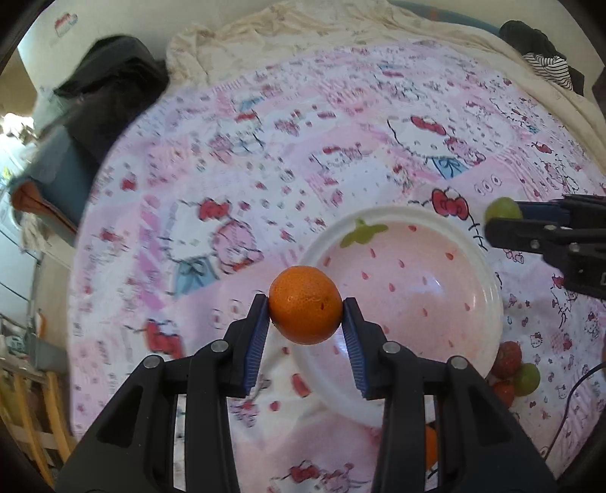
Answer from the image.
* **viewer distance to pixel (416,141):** 273 millimeters.
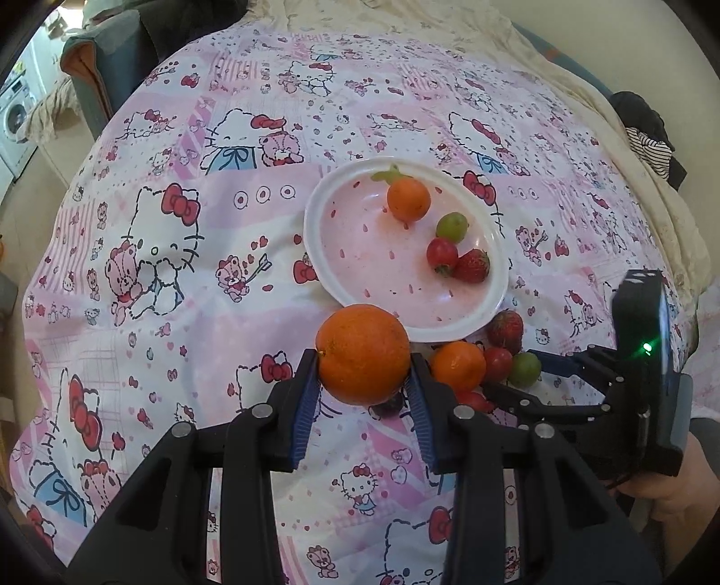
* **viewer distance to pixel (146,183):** 193 millimeters.
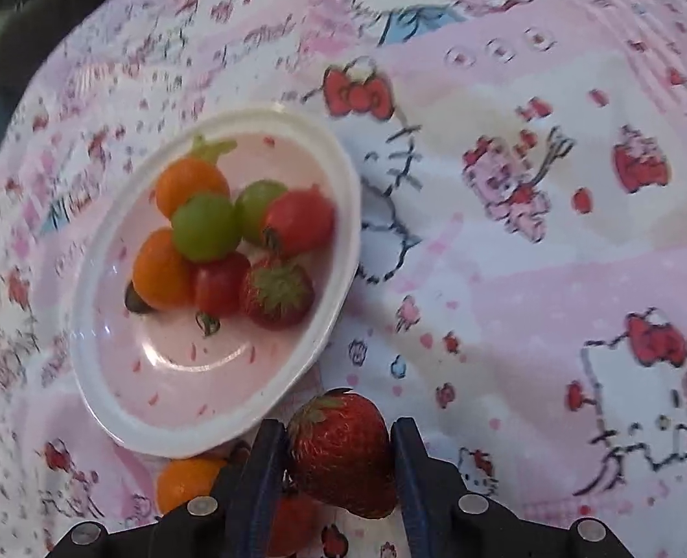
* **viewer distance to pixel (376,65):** 188 millimeters.
